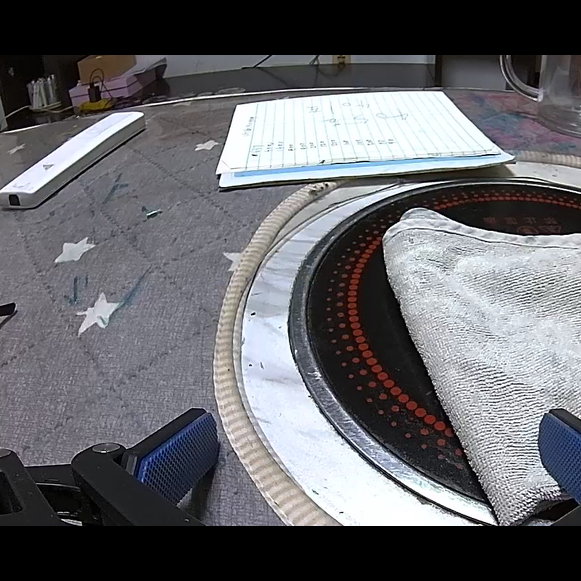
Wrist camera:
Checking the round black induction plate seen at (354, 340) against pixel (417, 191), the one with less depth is the round black induction plate seen at (354, 340).
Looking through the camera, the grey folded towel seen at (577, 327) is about 16cm away.
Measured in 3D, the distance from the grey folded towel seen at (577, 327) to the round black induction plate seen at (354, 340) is 8cm.
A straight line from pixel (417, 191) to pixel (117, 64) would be 215cm long.
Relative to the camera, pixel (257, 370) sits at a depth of 18cm.
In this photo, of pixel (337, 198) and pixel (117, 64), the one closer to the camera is pixel (337, 198).
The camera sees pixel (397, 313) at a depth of 20cm.
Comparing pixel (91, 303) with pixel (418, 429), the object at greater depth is pixel (91, 303).
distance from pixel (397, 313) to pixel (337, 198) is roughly 10cm
